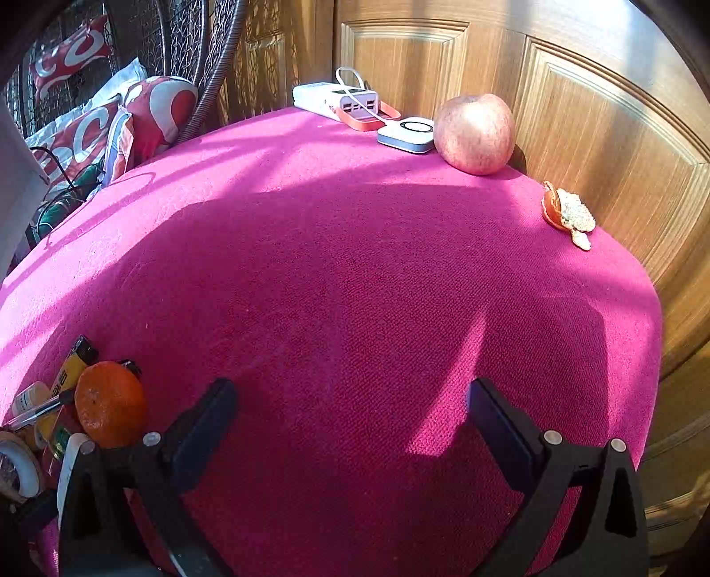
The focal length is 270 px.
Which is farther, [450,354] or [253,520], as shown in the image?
[450,354]

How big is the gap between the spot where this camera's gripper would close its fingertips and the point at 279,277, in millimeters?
67

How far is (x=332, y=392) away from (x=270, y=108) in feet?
2.20

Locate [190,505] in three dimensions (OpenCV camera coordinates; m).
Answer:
(-0.069, 0.088, 0.076)

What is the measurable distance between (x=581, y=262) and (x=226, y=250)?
0.27m

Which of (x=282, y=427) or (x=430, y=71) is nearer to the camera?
(x=282, y=427)

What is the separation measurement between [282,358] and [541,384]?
129 millimetres

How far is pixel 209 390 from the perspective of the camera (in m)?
0.09

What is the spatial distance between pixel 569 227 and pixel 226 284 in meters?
0.27

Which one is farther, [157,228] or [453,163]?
[453,163]

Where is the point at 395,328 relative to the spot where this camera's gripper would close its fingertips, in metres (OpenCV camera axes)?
(0.019, -0.023, 0.001)

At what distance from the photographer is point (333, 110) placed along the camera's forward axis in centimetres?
30.0

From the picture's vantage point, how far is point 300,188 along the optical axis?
0.20 metres

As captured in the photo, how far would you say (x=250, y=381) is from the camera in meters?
0.11

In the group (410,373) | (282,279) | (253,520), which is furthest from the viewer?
(282,279)

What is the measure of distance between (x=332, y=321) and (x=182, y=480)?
0.10 metres

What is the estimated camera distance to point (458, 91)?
9.75 inches

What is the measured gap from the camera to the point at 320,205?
0.19 metres

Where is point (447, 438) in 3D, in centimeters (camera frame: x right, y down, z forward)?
(4.0, 5.8, 9.9)

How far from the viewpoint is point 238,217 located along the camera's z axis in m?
0.18

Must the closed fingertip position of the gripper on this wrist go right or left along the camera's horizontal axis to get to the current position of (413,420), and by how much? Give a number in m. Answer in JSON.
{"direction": "right", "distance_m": 0.024}

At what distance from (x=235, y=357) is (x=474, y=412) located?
11.0 centimetres

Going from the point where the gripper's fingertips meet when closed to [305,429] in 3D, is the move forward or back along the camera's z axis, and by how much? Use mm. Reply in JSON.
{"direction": "back", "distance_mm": 27}

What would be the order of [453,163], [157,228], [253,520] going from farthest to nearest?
[453,163], [157,228], [253,520]

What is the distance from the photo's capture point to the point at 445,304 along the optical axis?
13.9cm

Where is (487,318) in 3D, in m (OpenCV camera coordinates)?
(0.072, 0.010, 0.133)

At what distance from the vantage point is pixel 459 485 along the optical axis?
3.37 inches
